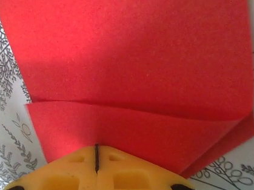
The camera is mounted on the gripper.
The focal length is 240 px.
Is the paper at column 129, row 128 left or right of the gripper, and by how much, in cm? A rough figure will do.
1 cm to the right
